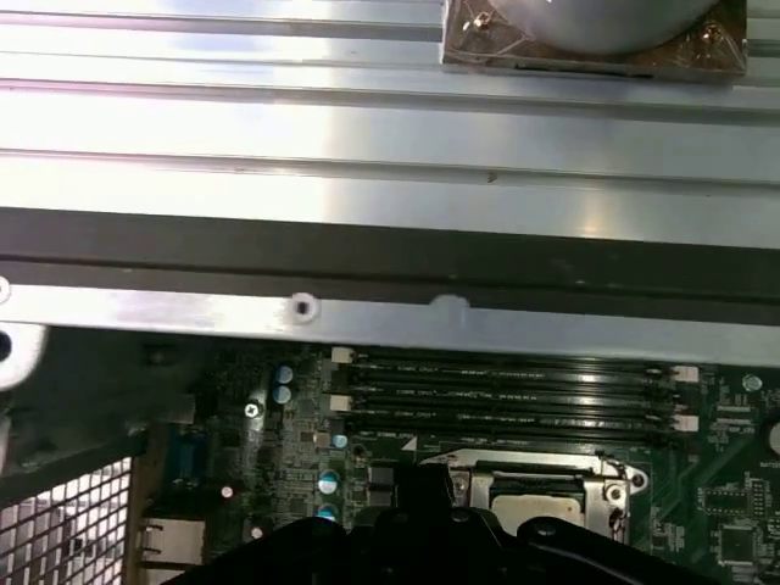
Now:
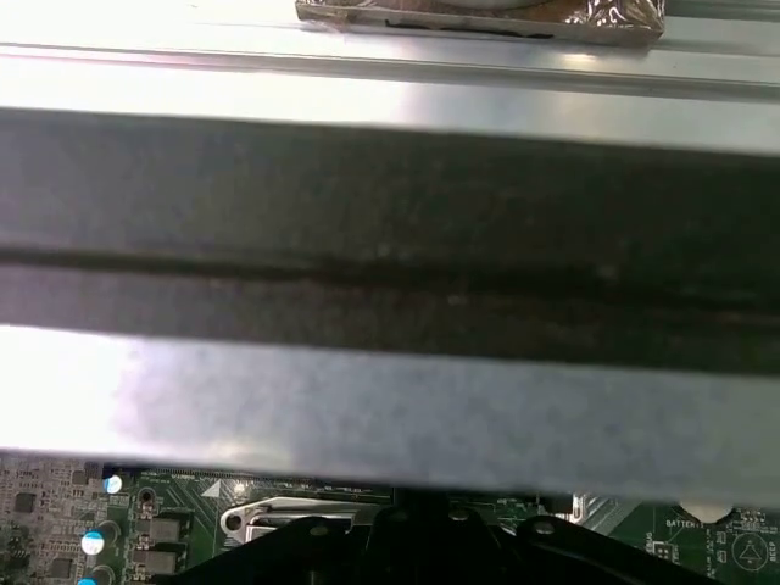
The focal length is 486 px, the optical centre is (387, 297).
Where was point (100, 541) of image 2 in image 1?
[334, 483]
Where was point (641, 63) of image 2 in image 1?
[726, 97]
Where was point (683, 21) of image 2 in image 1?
[760, 60]
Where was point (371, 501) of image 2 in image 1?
[537, 451]
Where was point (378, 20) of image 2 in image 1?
[509, 64]
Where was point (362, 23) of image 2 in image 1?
[496, 67]
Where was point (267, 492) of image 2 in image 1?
[453, 446]
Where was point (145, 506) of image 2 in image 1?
[358, 458]
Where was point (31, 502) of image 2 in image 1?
[268, 456]
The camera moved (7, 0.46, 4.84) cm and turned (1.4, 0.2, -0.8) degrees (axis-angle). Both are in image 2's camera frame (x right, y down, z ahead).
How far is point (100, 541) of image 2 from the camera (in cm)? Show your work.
Match in image 1: (334, 483)
Lens distortion: small
Without the rotation = (334, 483) rotated by (-1.4, -0.2, 0.8) degrees = (329, 496)
Disparity in x = 329 - 100 = 229 px
Pixels from centre = 329 - 387 = -58 px
Depth = (focal length * move right - pixels from centre * move ahead) / disparity = (486 * 7 - (-58) * 4.84) / 229 = (3402 - (-280.72)) / 229 = 3682.72 / 229 = 16.1 cm
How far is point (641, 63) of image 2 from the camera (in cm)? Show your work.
Match in image 1: (726, 97)
Lens distortion: small
Without the rotation = (726, 97) rotated by (-1.4, -0.2, 0.8) degrees = (723, 116)
Disparity in x = 723 - 641 = 82 px
Pixels from centre = 723 - 387 = 336 px
Depth = (focal length * move right - pixels from centre * move ahead) / disparity = (486 * 7 - 336 * 4.84) / 82 = (3402 - 1626.24) / 82 = 1775.76 / 82 = 21.7 cm
